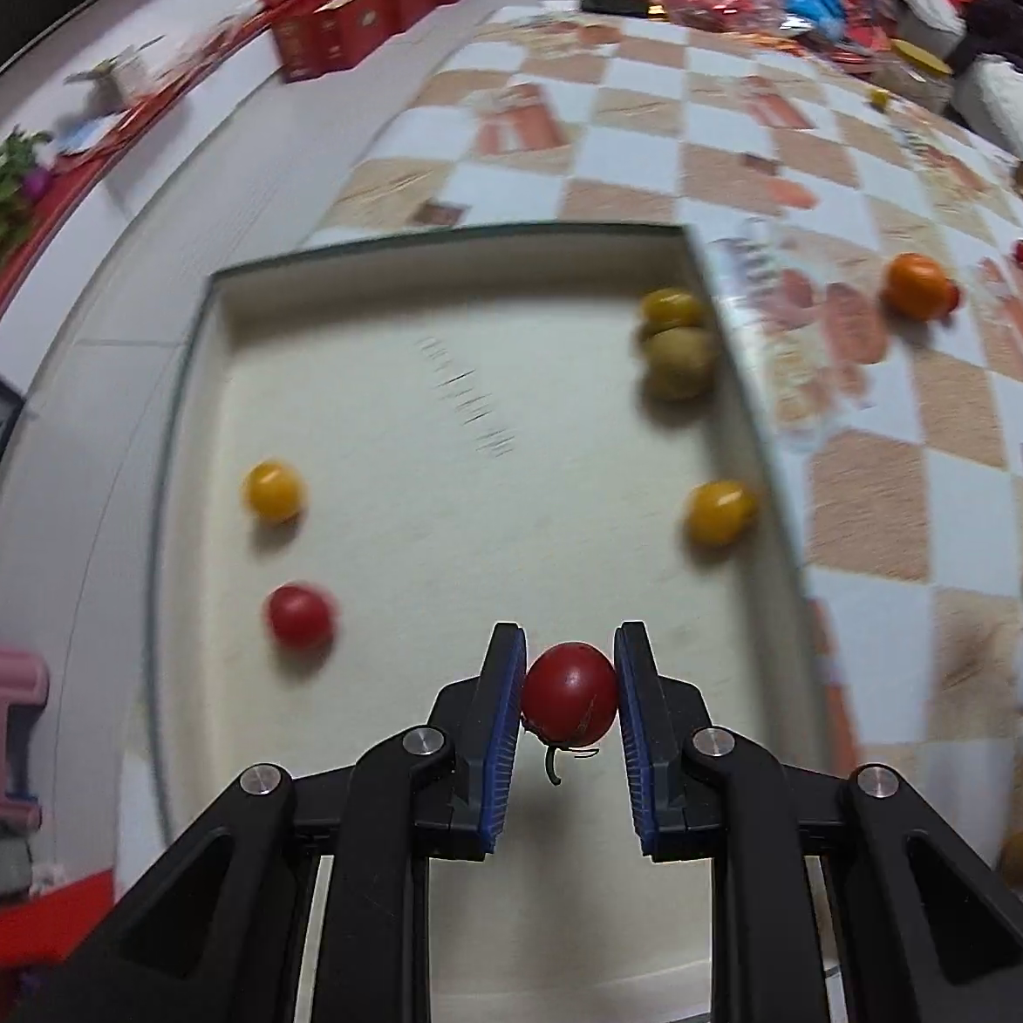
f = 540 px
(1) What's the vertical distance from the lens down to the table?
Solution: 18.3 cm
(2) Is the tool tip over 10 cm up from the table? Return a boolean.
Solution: False
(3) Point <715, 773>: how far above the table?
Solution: 10.6 cm
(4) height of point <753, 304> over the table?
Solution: 0.0 cm
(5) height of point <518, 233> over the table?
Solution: 3.3 cm
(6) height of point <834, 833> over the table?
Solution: 11.0 cm
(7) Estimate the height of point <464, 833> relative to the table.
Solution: 10.9 cm
